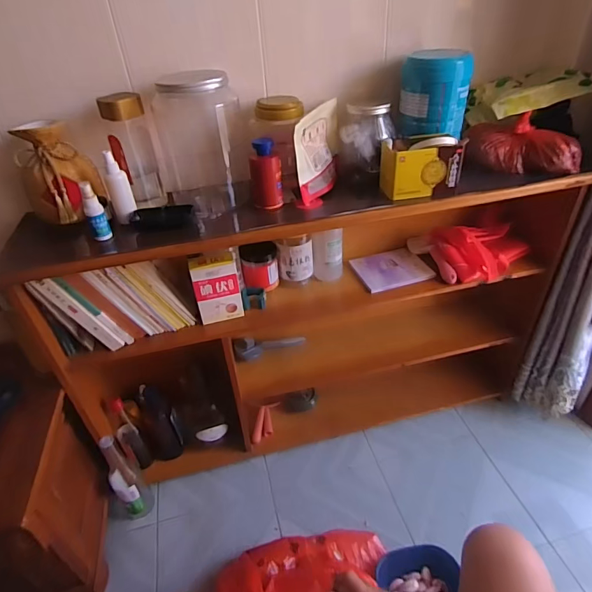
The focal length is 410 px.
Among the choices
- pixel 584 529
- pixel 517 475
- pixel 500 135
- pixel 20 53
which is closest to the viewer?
pixel 20 53

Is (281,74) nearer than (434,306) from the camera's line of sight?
Yes

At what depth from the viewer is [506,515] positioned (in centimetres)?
102.9

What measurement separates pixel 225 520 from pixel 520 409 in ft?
2.962

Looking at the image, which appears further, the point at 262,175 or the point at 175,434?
the point at 175,434

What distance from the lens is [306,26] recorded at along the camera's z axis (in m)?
0.771

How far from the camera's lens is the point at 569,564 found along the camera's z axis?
94.8 cm

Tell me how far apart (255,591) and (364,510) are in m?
0.345

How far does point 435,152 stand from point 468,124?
28.6cm

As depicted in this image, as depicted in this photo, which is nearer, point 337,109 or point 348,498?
point 337,109

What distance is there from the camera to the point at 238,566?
90.0 centimetres

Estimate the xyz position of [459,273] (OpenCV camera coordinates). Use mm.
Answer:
(380, -54, 957)

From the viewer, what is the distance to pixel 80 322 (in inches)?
30.87

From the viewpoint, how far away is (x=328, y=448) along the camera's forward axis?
47.66 inches

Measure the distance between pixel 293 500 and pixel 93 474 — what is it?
0.509 metres

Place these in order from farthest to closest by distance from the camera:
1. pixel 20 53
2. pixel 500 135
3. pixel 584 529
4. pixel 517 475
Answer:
pixel 517 475 > pixel 584 529 > pixel 500 135 > pixel 20 53

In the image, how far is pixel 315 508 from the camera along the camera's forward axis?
42.44 inches

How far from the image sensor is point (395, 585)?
907 mm

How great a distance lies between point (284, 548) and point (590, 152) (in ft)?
3.561

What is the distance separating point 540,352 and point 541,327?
7.7 centimetres

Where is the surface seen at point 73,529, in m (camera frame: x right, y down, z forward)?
(-0.477, 0.499, 0.876)

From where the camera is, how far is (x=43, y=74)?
0.715m

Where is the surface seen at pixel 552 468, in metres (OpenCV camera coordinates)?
(0.684, 0.459, 1.109)
